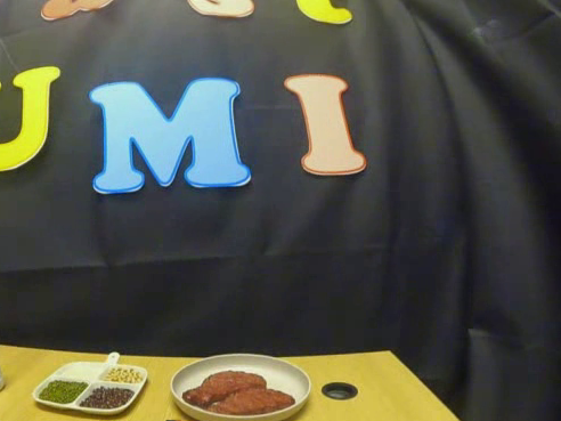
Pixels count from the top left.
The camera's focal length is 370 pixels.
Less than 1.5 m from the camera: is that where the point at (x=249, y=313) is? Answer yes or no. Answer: yes
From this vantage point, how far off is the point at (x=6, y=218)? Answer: Roughly 0.680 m from the viewpoint.
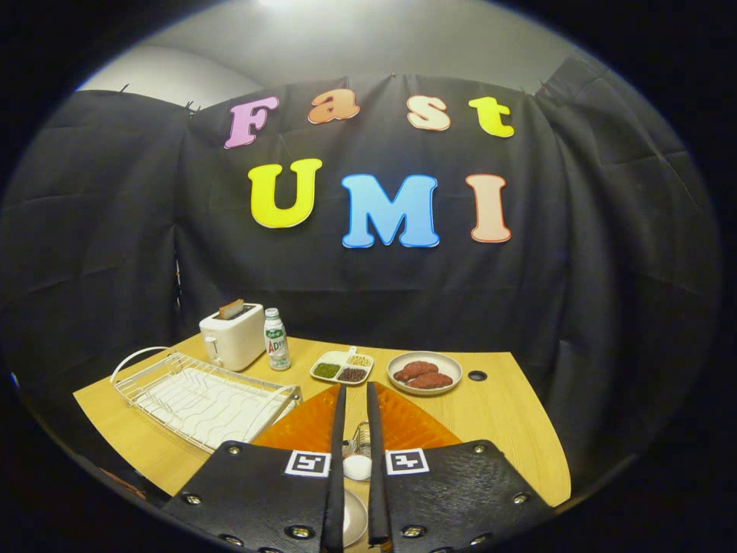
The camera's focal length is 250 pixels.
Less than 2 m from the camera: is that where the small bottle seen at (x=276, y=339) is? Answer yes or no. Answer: yes
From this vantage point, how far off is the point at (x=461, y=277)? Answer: Roughly 0.893 m from the viewpoint.
